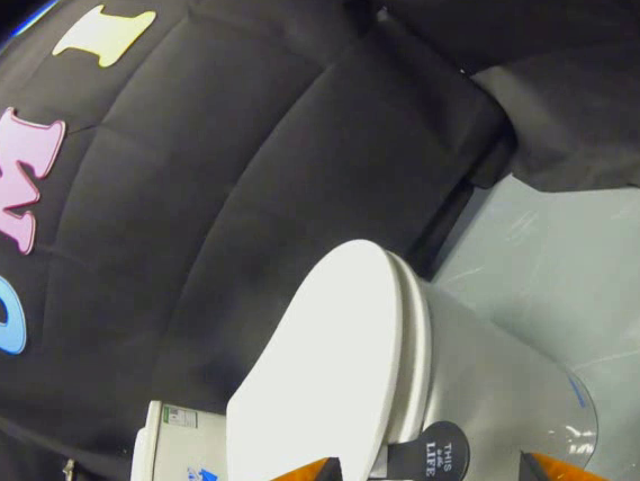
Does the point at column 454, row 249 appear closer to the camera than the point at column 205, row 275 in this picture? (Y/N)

N.

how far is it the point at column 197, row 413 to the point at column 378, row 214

716 millimetres.

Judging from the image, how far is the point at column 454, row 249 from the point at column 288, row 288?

548 millimetres.

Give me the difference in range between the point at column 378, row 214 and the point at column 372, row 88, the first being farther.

136 millimetres.

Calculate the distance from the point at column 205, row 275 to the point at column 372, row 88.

679 millimetres.

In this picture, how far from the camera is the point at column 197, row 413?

572 millimetres.

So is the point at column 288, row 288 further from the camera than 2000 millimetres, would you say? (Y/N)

N.

